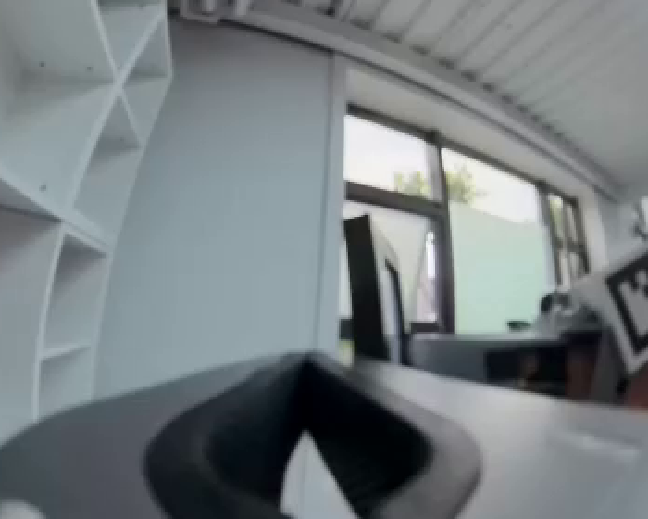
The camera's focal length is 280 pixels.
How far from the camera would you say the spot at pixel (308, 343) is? 118 centimetres
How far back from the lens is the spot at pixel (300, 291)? 120 centimetres
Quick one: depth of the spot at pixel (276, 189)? 124 centimetres
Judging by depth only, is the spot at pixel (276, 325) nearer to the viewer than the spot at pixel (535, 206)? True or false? True
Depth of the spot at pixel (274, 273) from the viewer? 117 centimetres
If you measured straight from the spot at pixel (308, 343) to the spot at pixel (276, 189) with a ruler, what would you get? 70 centimetres
